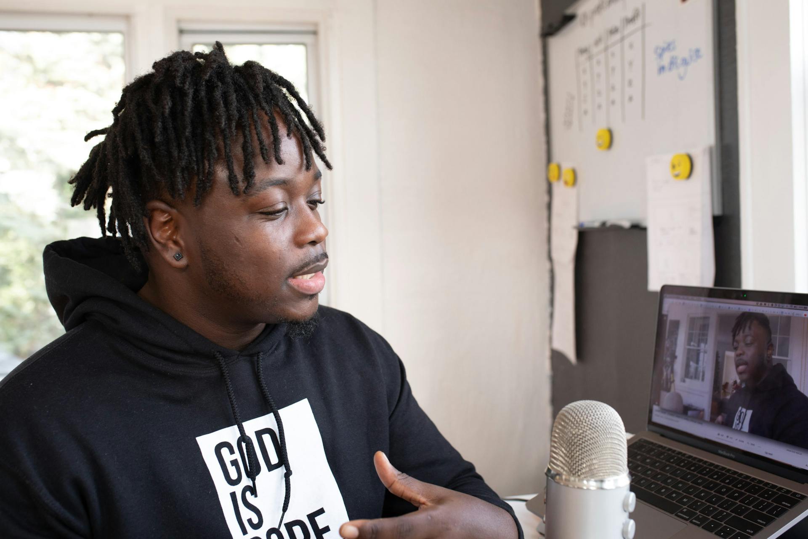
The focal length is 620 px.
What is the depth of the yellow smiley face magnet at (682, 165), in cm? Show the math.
Endpoints: (681, 153), (681, 180)
Real size ≈ 6.5 cm
Apparent size = 180 - 153 = 27 px
Depth = focal length × real size / apparent size = 620 × 6.5 / 27 = 149.3 cm
